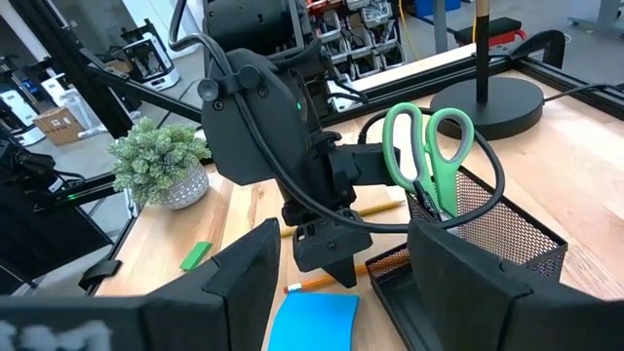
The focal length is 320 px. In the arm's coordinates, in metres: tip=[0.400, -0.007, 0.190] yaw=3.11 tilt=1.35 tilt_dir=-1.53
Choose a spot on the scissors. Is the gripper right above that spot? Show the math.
Scissors: at (445, 167)
Going straight down, the gripper lands: below the picture
Offset right in the picture: about 0.073 m
Offset up in the picture: about 0.136 m
Picture right, in the arm's axes = (cos(yaw), sin(yaw)) = (cos(3.11), sin(3.11)) = (-1.000, 0.032)
Picture up, in the arm's axes = (-sin(yaw), cos(yaw)) = (-0.032, -1.000)
Move = offset right * picture right + offset up * picture up = 0.073 * (-1.000, 0.032) + 0.136 * (-0.032, -1.000) = (-0.077, -0.134) m
Target = tip + move = (0.400, -0.007) + (-0.077, -0.134) = (0.323, -0.141) m
Length of the move = sqrt((-0.077)^2 + (-0.134)^2) = 0.155 m
Lined up (within 0.02 m)? 0.155 >= 0.02, so no
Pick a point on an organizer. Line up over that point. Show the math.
Organizer: at (529, 245)
Going straight down, the gripper lands: below the picture
Offset right in the picture: about 0.106 m
Offset up in the picture: about 0.072 m
Picture right, in the arm's axes = (cos(yaw), sin(yaw)) = (cos(3.11), sin(3.11)) = (-1.000, 0.032)
Picture up, in the arm's axes = (-sin(yaw), cos(yaw)) = (-0.032, -1.000)
Move = offset right * picture right + offset up * picture up = 0.106 * (-1.000, 0.032) + 0.072 * (-0.032, -1.000) = (-0.108, -0.069) m
Target = tip + move = (0.400, -0.007) + (-0.108, -0.069) = (0.292, -0.076) m
Length of the move = sqrt((-0.108)^2 + (-0.069)^2) = 0.128 m
Lined up before moving (within 0.02 m)? 0.128 >= 0.02, so no
